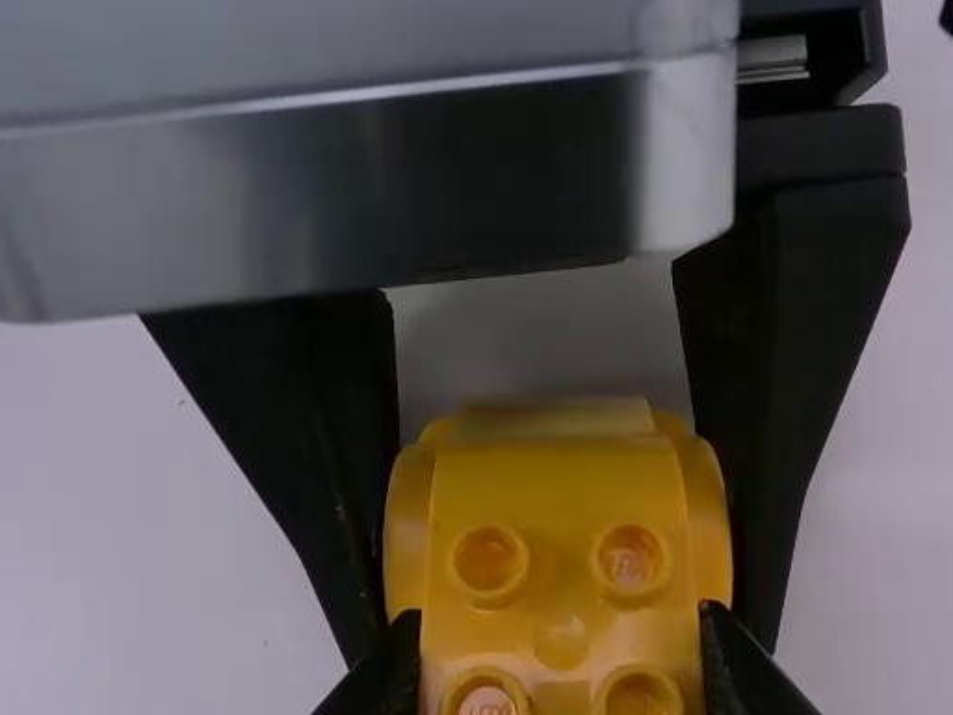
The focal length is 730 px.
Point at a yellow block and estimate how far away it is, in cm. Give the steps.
Location: (558, 532)
Endpoints: (391, 610), (695, 610)
Apparent size = 695 - 391 = 304 px
Physical size ≈ 3.8 cm
Distance from the camera = focal length × physical size / apparent size = 730 × 3.8 / 304 = 9.1 cm
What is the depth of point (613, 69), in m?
0.047
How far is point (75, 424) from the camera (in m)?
0.158
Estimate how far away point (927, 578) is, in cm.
13.7
